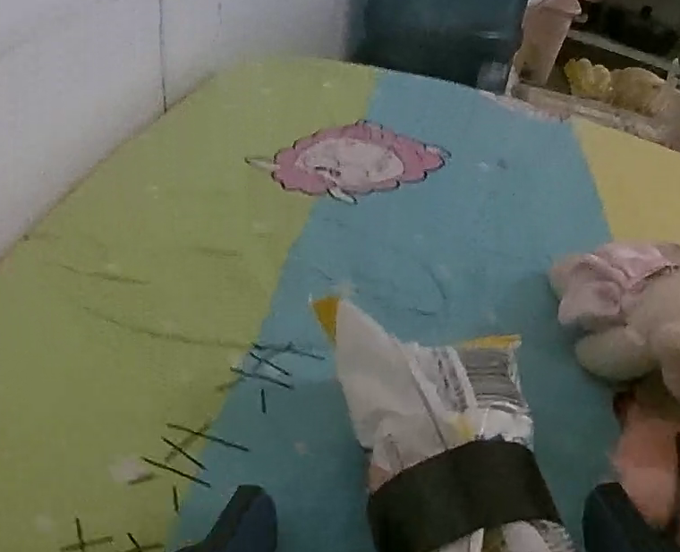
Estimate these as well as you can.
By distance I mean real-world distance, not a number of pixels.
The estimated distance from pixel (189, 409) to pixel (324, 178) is 13.0 cm.
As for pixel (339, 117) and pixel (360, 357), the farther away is pixel (339, 117).
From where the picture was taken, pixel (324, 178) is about 24.3 cm away.
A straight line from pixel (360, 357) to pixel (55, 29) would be 21.1 cm long.
